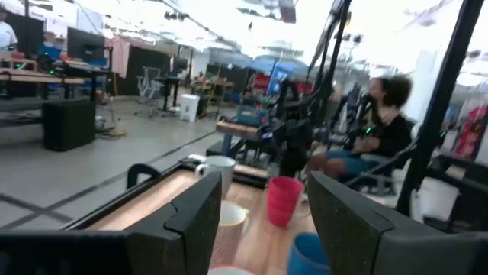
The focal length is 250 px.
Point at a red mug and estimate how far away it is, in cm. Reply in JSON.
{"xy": [284, 200], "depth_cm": 58.5}
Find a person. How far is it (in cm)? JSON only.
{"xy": [383, 133], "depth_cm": 188.4}
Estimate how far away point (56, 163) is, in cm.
270.9
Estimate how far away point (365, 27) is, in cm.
446.3
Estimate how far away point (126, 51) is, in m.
5.06
